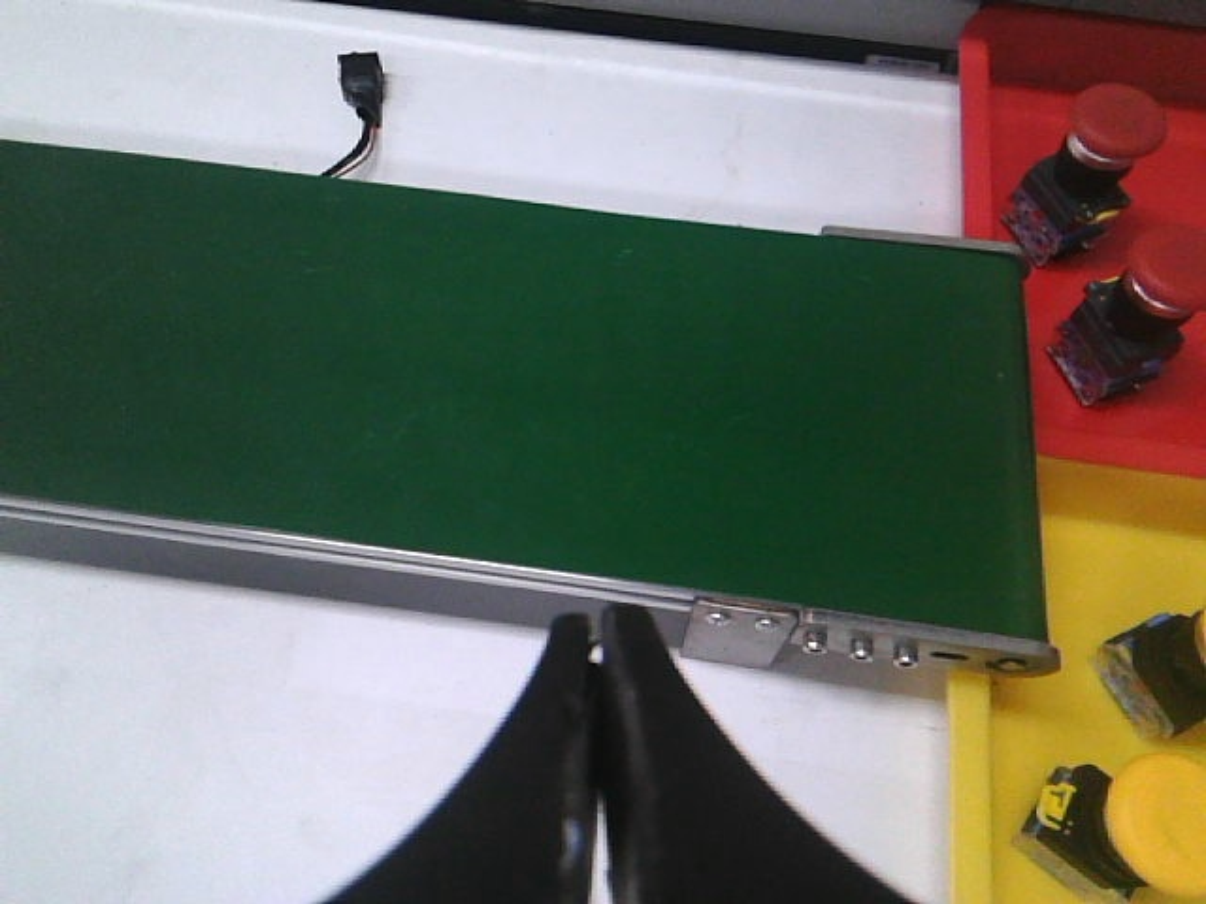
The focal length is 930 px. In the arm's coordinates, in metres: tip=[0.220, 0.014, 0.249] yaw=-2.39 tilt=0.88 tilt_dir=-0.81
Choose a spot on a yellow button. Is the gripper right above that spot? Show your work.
Yellow button: at (1157, 795)
Where the gripper would land: (630, 839)
Offset right in the image ≈ 0.147 m
Offset up in the image ≈ 0.008 m
Image right, in the arm's axes = (cos(yaw), sin(yaw)) = (cos(-2.39), sin(-2.39)) = (-0.731, -0.683)
Image up, in the arm's axes = (-sin(yaw), cos(yaw)) = (0.683, -0.731)
Move = offset right × image right + offset up × image up = 0.147 × (-0.731, -0.683) + 0.008 × (0.683, -0.731) = (-0.102, -0.106) m
Target = tip + move = (0.220, 0.014) + (-0.102, -0.106) = (0.118, -0.092) m
Distance to move = √((-0.102)² + (-0.106)²) = 0.147 m
Lined up (within 0.02 m)? 0.147 ≥ 0.02, so no
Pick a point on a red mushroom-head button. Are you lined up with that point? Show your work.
Red mushroom-head button: at (1120, 123)
Where the gripper would land: (630, 839)
Offset right in the image ≈ 0.202 m
Offset up in the image ≈ 0.256 m
Image right, in the arm's axes = (cos(yaw), sin(yaw)) = (cos(-2.39), sin(-2.39)) = (-0.731, -0.683)
Image up, in the arm's axes = (-sin(yaw), cos(yaw)) = (0.683, -0.731)
Move = offset right × image right + offset up × image up = 0.202 × (-0.731, -0.683) + 0.256 × (0.683, -0.731) = (0.027, -0.325) m
Target = tip + move = (0.220, 0.014) + (0.027, -0.325) = (0.247, -0.311) m
Distance to move = √(0.027² + (-0.325)²) = 0.326 m
Lined up (within 0.02 m)? 0.326 ≥ 0.02, so no
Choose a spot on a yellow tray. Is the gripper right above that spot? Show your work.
Yellow tray: at (1124, 532)
Where the gripper would land: (630, 839)
Offset right in the image ≈ 0.200 m
Offset up in the image ≈ 0.116 m
Image right, in the arm's axes = (cos(yaw), sin(yaw)) = (cos(-2.39), sin(-2.39)) = (-0.731, -0.683)
Image up, in the arm's axes = (-sin(yaw), cos(yaw)) = (0.683, -0.731)
Move = offset right × image right + offset up × image up = 0.200 × (-0.731, -0.683) + 0.116 × (0.683, -0.731) = (-0.067, -0.221) m
Target = tip + move = (0.220, 0.014) + (-0.067, -0.221) = (0.153, -0.207) m
Distance to move = √((-0.067)² + (-0.221)²) = 0.231 m
Lined up (within 0.02 m)? 0.231 ≥ 0.02, so no
